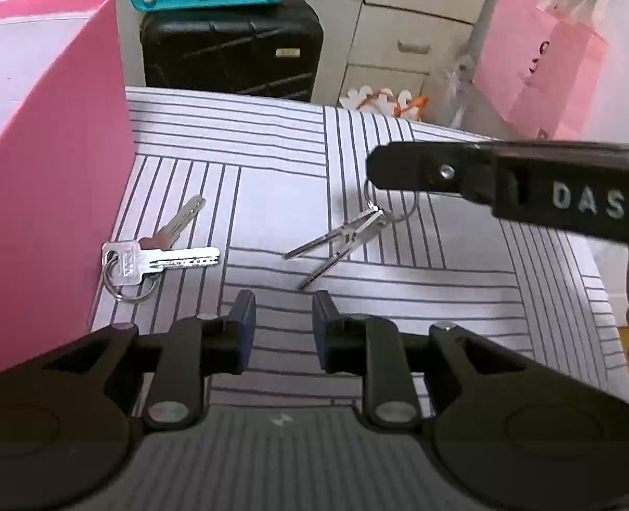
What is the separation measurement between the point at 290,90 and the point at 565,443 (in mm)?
788

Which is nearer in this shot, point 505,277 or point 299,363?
point 299,363

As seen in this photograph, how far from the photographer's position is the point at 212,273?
0.193 meters

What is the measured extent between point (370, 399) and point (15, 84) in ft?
0.760

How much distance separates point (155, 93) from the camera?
0.255 metres

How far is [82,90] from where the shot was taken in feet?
0.408

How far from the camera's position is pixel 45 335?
0.117m

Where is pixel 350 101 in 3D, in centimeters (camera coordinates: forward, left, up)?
(103.8, -10.7, 43.3)

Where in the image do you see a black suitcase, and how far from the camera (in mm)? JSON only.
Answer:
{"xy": [230, 49], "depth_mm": 627}

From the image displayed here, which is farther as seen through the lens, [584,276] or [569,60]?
[569,60]

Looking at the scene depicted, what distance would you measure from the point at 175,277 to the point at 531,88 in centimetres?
75.3

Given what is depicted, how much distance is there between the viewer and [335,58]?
92.9cm

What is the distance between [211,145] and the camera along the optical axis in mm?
240

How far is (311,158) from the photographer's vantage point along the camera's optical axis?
0.251 m

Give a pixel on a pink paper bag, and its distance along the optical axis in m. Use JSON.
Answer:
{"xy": [540, 65], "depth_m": 0.605}

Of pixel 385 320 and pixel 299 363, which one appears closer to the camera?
pixel 385 320

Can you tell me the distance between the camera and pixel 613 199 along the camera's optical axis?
0.071 m

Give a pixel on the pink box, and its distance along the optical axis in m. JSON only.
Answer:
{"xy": [30, 211], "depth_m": 0.100}

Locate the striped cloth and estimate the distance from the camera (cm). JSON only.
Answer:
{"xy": [274, 148], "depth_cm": 24.9}

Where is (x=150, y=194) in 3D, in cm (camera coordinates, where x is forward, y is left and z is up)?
(21.0, 9.5, 3.4)

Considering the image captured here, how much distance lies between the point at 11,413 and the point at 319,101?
3.620 feet
